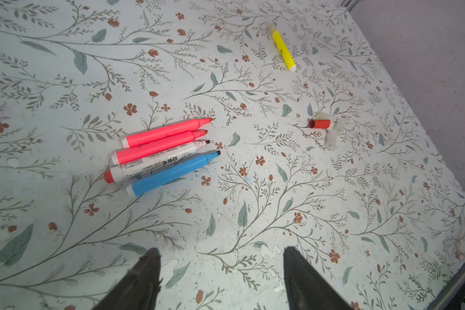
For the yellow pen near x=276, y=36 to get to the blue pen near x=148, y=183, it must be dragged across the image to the left.
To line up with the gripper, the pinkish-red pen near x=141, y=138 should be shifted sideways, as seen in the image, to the right.
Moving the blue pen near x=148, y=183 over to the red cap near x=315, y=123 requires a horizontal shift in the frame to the right.
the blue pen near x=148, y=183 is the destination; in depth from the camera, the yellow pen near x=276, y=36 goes closer
